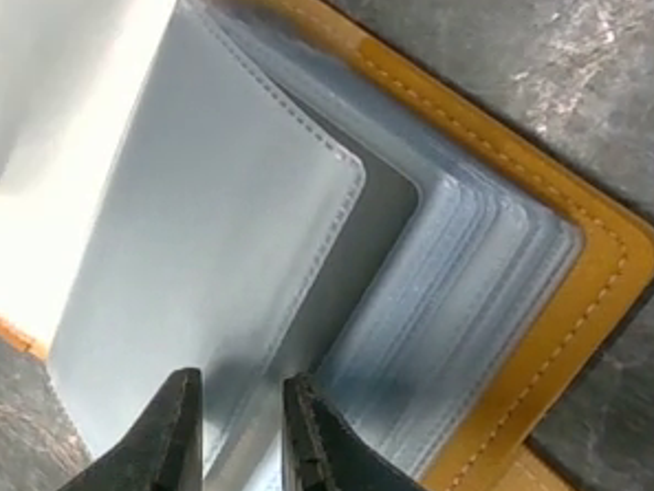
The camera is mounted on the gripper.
**Guess how far the point at <115, 401> is from the lens. Answer in a sentence.**
The point at <115, 401> has a depth from the camera of 0.17 meters.

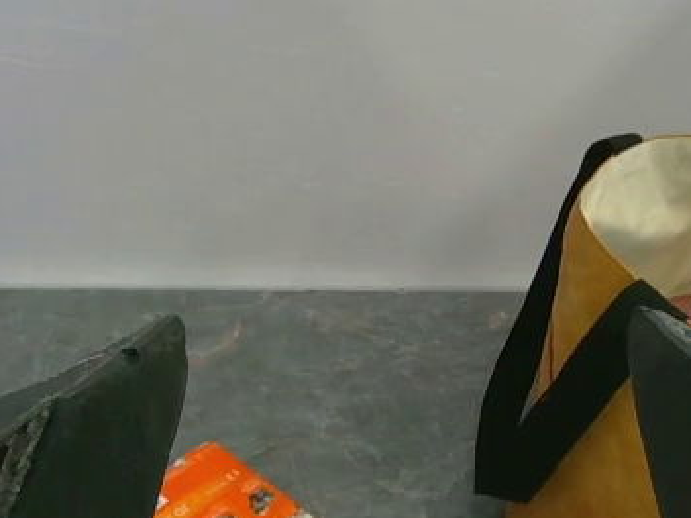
**Guess how far the point at <209, 185> is from the lens. Answer in a sentence.**
The point at <209, 185> has a depth from the camera of 0.74 meters.

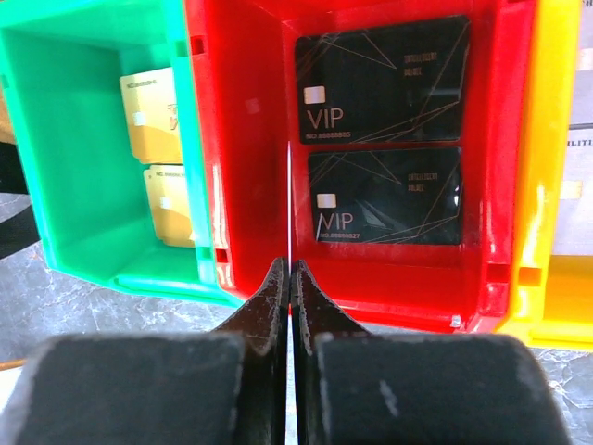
**Guess how far the point at <52, 74> is from the lens. Answer in a sentence.**
The point at <52, 74> has a depth from the camera of 0.20 meters.

